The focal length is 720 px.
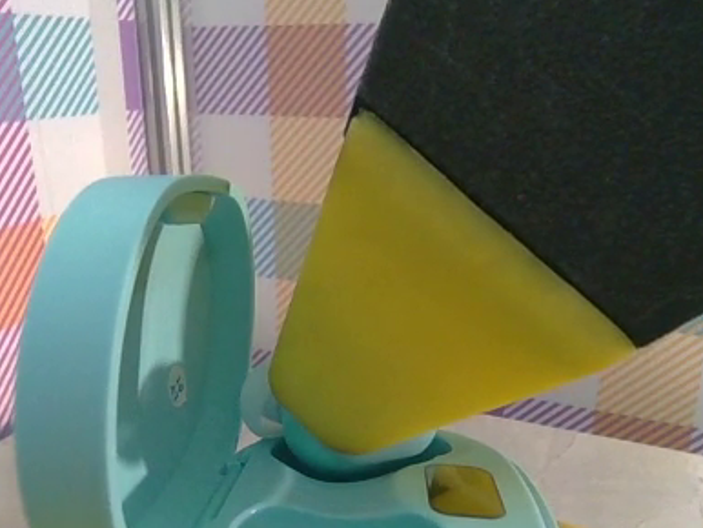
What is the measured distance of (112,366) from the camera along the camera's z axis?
0.215 ft

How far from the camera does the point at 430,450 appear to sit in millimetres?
97

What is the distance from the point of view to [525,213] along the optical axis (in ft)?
0.21

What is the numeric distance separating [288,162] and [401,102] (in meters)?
0.70

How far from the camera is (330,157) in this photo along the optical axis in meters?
0.73

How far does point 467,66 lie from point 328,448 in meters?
0.05

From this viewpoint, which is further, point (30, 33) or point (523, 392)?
point (30, 33)

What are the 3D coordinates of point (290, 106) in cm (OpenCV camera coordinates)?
(-6.1, -15.9, 73.9)

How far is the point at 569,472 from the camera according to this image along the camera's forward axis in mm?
543

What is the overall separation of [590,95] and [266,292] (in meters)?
0.76

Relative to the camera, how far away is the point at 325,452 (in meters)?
0.09

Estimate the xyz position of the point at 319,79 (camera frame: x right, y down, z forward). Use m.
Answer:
(-0.031, -0.182, 0.717)

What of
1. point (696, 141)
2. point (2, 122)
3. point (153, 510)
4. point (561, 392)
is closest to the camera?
point (696, 141)

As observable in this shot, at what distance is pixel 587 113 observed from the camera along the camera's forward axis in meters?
0.06

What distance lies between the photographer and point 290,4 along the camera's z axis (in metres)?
0.71

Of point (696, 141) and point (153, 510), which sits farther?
point (153, 510)

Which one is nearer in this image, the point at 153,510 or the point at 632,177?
the point at 632,177

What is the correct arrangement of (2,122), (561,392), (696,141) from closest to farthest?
1. (696,141)
2. (2,122)
3. (561,392)

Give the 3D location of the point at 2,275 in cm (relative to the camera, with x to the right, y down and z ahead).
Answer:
(-30.6, 1.1, 63.3)

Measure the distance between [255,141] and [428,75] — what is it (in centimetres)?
72.0

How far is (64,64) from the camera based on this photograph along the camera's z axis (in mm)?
676

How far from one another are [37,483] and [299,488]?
3.1 centimetres

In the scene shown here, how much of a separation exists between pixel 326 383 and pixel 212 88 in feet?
2.40
